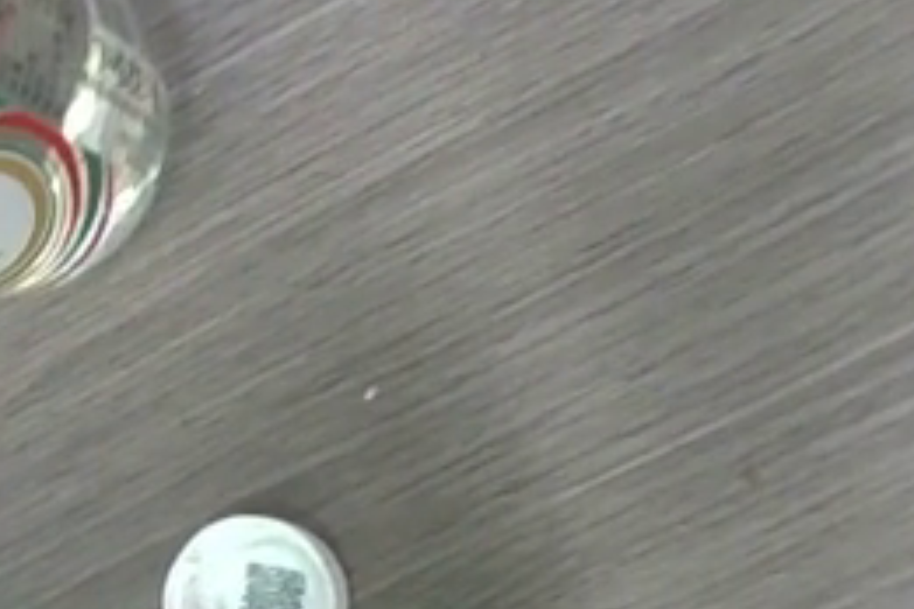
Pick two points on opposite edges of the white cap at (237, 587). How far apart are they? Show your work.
Physical span ≈ 3.2 cm
Edge pixels: (166, 584), (348, 594)
Span in the image = √((348 − 166)² + (594 − 584)²) = 182 px
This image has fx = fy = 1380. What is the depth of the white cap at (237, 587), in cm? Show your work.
Depth = focal length × physical span / span in the image = 1380 × 3.2 / 182 = 24.3 cm
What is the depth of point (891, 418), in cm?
23.2
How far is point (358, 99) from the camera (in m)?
0.246
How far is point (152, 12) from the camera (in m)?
0.251
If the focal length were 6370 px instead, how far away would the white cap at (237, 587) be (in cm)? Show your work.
Depth = focal length × physical span / span in the image = 6370 × 3.2 / 182 = 112.0 cm
